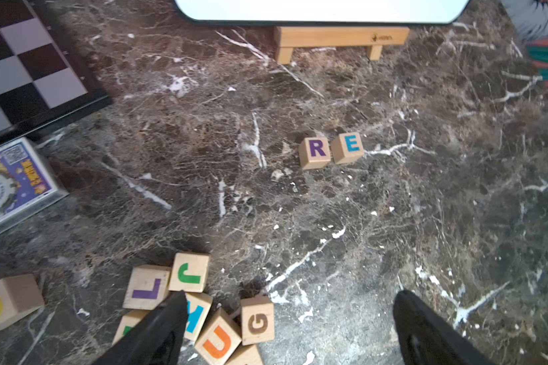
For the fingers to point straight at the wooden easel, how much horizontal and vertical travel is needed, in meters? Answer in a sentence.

Shift it 0.005 metres right and 0.105 metres up.

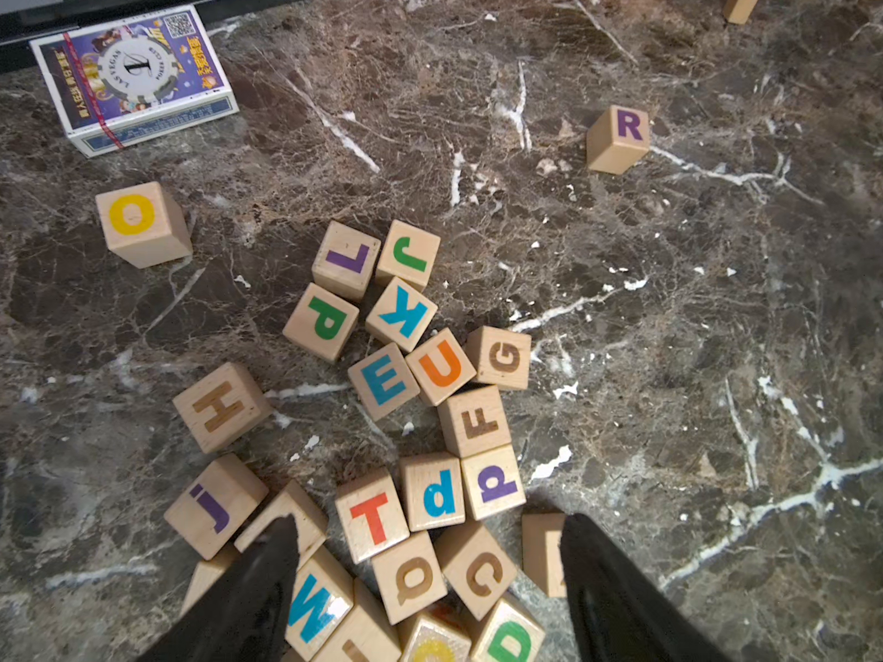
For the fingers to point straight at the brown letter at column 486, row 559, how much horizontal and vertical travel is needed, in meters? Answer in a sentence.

Shift it 0.031 metres right and 0.095 metres down.

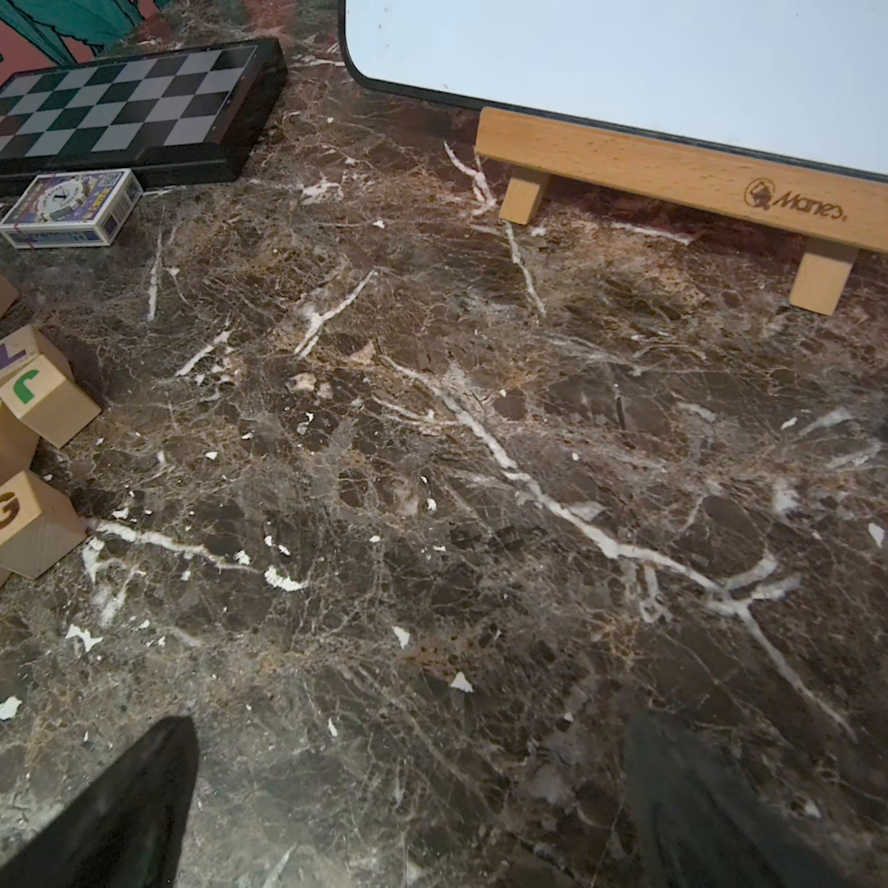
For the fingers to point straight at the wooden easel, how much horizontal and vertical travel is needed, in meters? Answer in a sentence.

Shift it 0.180 metres right and 0.081 metres up.

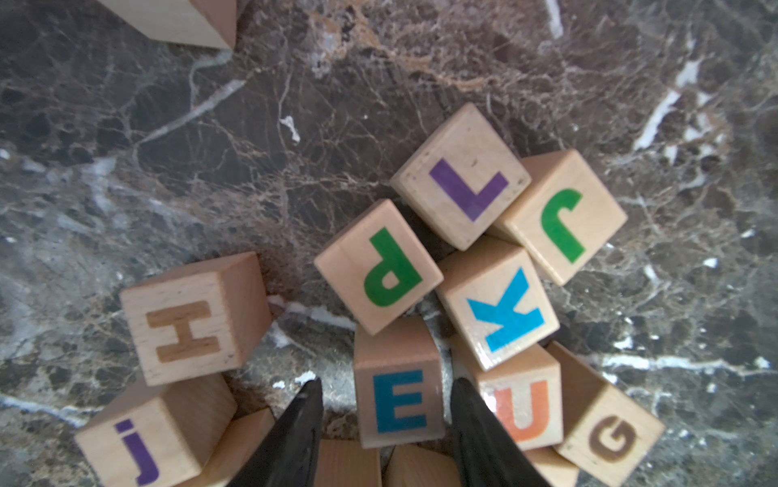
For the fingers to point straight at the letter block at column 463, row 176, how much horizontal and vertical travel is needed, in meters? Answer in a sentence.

Shift it 0.024 metres right and 0.066 metres up.

